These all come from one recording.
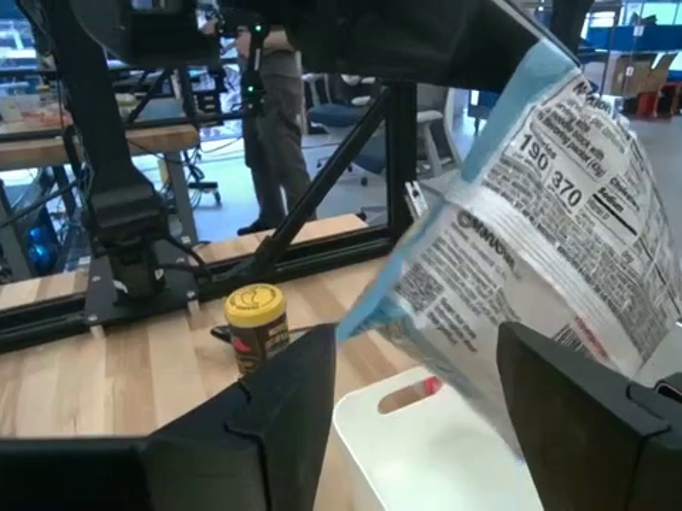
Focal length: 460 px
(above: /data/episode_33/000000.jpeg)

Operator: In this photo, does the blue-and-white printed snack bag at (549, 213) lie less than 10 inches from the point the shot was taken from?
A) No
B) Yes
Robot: B
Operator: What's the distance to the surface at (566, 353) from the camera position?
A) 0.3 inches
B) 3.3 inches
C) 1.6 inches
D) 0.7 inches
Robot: B
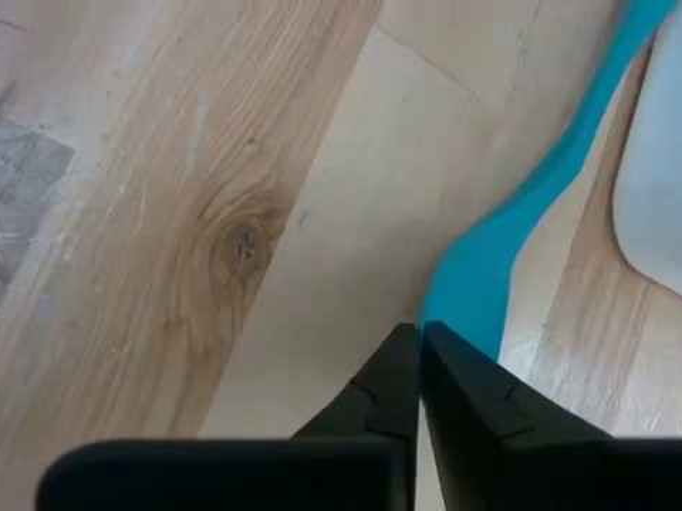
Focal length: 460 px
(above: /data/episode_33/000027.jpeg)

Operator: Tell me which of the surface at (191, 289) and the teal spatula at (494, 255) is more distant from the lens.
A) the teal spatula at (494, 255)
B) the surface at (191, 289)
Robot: A
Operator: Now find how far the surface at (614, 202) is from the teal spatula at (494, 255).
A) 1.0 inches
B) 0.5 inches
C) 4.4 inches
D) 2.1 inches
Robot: D
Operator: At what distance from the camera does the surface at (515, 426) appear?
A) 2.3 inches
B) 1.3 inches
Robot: A
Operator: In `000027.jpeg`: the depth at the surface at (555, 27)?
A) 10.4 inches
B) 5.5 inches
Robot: B
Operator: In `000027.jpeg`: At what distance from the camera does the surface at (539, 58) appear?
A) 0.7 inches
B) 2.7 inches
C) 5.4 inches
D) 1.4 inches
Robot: C
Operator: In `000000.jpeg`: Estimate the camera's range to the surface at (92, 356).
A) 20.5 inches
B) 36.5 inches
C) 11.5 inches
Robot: A
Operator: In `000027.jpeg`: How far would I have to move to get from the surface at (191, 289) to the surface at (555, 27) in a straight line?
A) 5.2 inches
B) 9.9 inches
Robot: A
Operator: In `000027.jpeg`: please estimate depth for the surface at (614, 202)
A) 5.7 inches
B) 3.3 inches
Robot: A
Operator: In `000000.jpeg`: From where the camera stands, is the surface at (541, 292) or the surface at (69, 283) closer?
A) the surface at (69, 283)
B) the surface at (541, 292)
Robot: B
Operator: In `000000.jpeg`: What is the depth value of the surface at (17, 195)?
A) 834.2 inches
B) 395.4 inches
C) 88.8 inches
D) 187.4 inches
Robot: C
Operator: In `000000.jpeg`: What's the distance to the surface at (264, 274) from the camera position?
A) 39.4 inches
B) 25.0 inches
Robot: B
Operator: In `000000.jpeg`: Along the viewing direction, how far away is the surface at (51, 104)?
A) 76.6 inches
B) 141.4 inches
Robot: A
